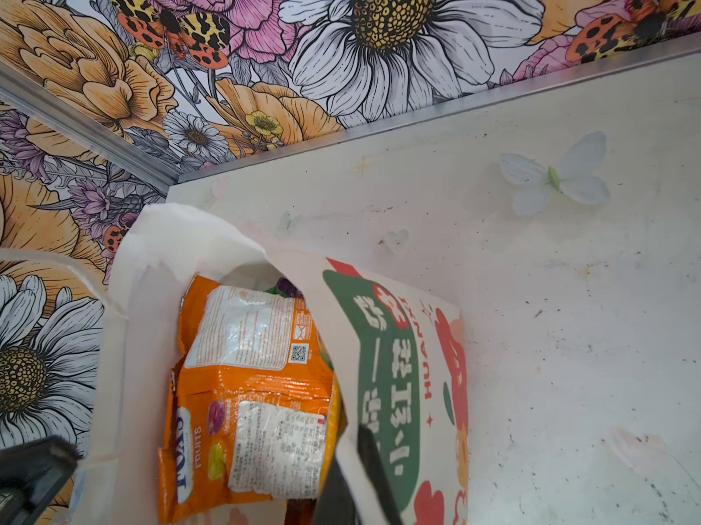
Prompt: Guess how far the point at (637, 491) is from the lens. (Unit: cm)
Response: 22.4 centimeters

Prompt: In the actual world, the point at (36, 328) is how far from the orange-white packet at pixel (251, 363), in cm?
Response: 63.0 centimeters

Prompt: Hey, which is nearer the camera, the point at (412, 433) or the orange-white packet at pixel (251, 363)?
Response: The point at (412, 433)

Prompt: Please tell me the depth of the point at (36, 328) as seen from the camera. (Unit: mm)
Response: 541 millimeters

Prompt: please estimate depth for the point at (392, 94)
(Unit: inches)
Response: 17.9 inches

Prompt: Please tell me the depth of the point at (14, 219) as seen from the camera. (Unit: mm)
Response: 529 millimeters

